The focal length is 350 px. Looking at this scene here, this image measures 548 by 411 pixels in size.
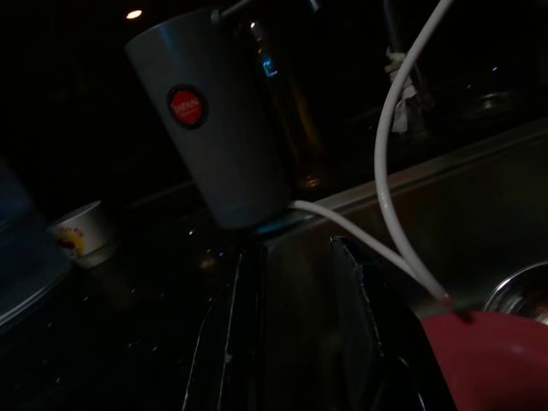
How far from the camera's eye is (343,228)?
1.330ft

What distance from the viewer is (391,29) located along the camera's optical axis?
1.421ft

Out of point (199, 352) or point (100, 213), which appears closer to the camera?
point (199, 352)

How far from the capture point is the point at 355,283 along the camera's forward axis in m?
0.081

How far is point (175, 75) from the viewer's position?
36.7 centimetres

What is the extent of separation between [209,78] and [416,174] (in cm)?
26.9

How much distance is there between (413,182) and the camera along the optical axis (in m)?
0.419

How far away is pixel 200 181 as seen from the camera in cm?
41.9

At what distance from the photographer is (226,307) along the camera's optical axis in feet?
0.243

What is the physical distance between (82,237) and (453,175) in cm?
49.7

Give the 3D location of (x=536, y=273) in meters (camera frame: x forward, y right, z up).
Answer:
(0.306, 0.234, -0.073)

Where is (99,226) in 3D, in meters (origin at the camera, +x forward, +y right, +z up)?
(0.497, -0.257, -0.048)

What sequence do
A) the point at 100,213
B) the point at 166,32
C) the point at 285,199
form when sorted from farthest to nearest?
the point at 100,213, the point at 285,199, the point at 166,32

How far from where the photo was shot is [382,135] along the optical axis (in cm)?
31.8

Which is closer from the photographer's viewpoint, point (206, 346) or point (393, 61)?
point (206, 346)

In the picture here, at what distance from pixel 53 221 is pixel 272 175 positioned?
357 millimetres

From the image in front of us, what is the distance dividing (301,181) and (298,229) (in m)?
0.071

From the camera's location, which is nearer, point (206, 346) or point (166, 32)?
point (206, 346)

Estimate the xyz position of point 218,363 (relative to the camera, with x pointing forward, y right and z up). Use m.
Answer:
(0.061, -0.010, -0.031)

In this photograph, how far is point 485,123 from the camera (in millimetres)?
424

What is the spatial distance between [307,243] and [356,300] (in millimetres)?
316

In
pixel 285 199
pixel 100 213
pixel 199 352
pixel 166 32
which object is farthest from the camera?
pixel 100 213

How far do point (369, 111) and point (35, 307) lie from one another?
0.513 metres
